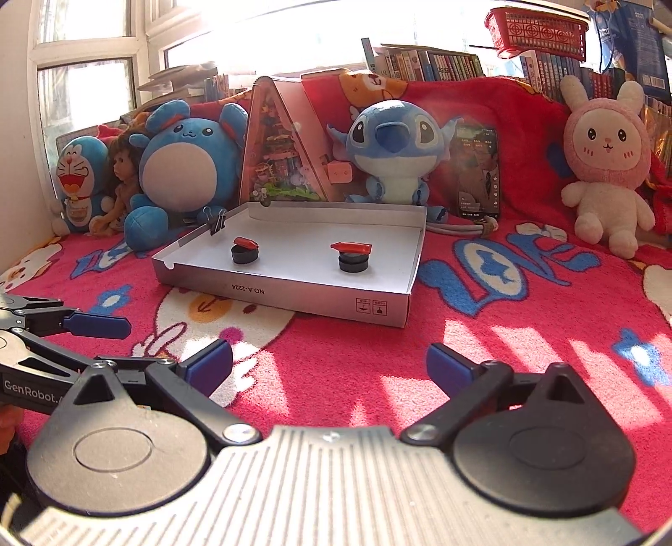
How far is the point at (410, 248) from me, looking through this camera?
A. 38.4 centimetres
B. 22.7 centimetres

A

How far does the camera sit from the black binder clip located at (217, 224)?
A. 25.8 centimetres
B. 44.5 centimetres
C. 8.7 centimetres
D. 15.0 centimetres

B

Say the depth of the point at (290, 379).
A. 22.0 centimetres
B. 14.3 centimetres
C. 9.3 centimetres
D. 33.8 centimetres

A

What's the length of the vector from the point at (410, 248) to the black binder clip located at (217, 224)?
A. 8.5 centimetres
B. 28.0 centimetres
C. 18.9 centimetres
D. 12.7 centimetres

B

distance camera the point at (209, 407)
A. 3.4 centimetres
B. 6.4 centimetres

B

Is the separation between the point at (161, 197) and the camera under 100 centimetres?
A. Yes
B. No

A

